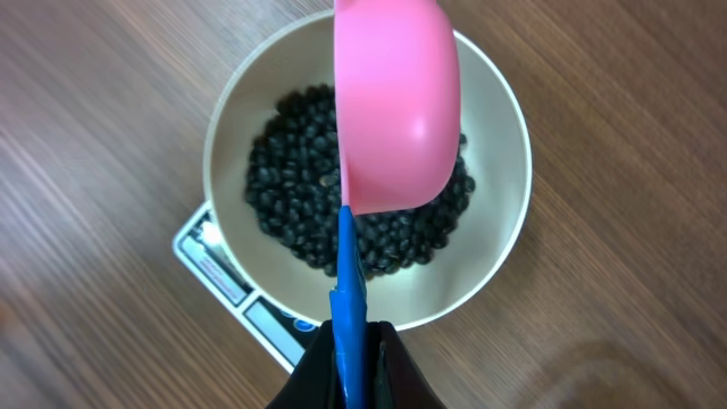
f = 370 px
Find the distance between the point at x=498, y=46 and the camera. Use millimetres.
Roughly 285mm.
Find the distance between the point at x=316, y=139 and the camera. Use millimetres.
Roughly 231mm.
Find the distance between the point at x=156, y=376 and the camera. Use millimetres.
Roughly 303mm.
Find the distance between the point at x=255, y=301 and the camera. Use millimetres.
Roughly 279mm.
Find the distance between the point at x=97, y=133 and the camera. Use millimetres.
Roughly 306mm.
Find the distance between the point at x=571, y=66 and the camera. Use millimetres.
Roughly 281mm.
